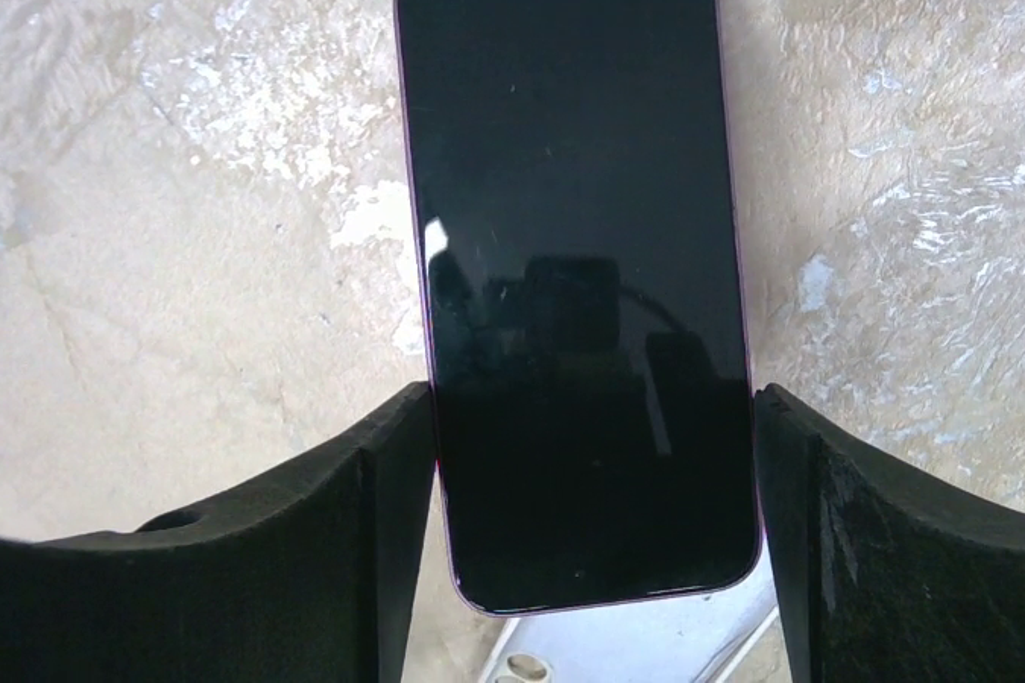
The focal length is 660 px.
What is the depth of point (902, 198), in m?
0.16
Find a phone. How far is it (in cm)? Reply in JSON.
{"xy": [562, 59], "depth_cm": 13.7}
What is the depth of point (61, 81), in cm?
19.6
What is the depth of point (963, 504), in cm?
8.1
